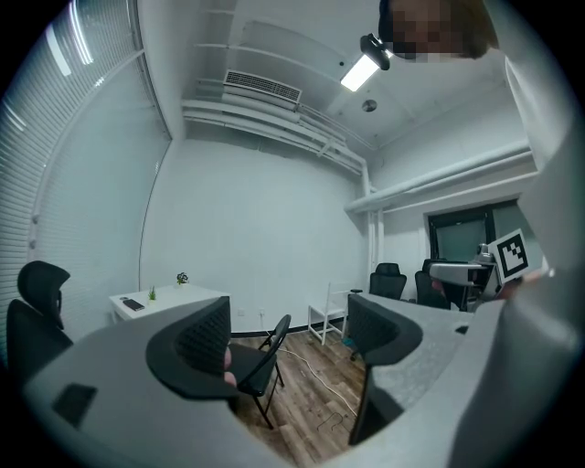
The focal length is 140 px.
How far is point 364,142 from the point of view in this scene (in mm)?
2009

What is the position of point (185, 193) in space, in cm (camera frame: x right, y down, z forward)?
(-132.8, -48.7, 145.8)

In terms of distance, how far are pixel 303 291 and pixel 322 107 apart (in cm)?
281.0

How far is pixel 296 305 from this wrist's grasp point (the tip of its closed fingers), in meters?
2.014

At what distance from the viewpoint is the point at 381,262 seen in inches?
75.05

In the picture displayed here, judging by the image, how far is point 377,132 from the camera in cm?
195.3

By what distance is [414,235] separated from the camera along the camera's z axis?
64.41 inches

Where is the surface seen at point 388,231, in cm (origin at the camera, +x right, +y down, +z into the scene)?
(166.2, -0.1, 205.5)

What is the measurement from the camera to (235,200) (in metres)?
1.703

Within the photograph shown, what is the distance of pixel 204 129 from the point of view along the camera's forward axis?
1.605 meters

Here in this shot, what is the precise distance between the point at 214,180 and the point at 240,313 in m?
1.757

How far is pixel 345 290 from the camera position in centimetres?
167.1

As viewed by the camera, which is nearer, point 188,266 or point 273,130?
point 188,266

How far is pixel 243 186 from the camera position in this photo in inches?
69.39

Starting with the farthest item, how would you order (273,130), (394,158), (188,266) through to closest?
(394,158), (273,130), (188,266)

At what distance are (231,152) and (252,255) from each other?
4.937ft

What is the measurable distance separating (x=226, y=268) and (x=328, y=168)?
7.785 ft

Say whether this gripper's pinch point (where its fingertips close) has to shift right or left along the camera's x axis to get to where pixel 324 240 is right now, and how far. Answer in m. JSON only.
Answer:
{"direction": "right", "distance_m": 0.529}

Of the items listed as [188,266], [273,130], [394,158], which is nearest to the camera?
[188,266]

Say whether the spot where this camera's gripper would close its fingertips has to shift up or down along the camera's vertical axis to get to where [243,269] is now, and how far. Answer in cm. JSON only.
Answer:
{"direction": "down", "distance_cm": 41.6}

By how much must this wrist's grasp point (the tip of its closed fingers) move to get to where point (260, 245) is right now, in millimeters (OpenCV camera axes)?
(-402, 124, 1650)

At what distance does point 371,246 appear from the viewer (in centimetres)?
210.1

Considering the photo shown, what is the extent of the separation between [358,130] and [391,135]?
2.035 ft

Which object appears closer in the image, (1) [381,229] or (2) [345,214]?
(1) [381,229]

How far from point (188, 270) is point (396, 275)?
271.4 centimetres

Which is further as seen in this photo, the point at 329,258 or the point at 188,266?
the point at 329,258

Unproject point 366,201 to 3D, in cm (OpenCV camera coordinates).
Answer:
(118.3, -46.8, 193.7)
